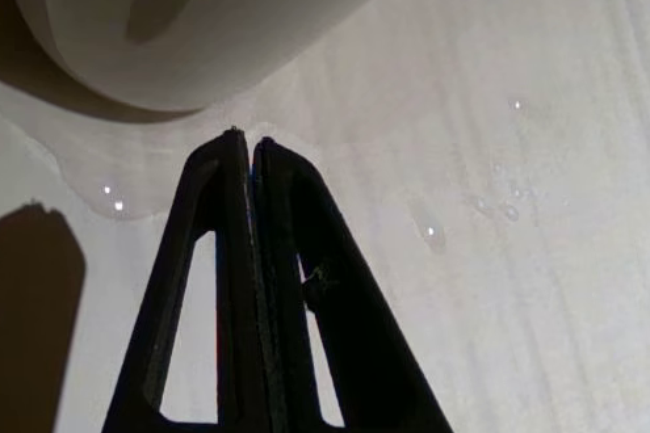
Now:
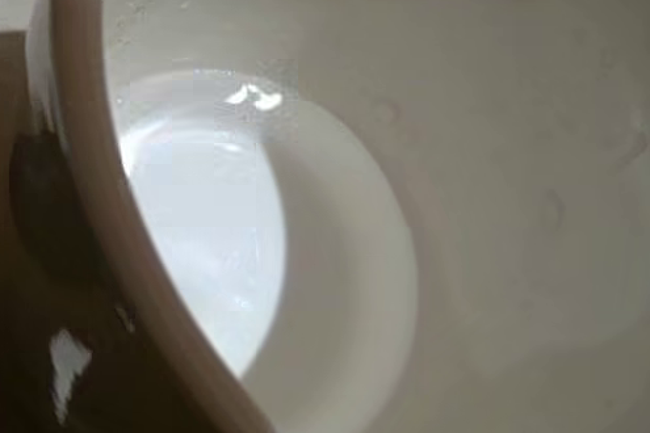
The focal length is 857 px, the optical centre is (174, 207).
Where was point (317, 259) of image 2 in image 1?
out of view
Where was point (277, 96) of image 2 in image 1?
out of view
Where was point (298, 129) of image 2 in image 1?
out of view
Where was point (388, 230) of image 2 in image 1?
out of view
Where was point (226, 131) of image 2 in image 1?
out of view
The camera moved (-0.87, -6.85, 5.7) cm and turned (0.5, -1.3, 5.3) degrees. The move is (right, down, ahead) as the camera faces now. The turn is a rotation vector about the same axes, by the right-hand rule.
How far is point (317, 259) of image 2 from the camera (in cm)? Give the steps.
Match in image 1: out of view, so can't triangulate
Depth ~ 16.5 cm
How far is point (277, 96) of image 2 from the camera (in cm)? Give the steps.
Match in image 1: out of view, so can't triangulate
Depth ~ 16.7 cm
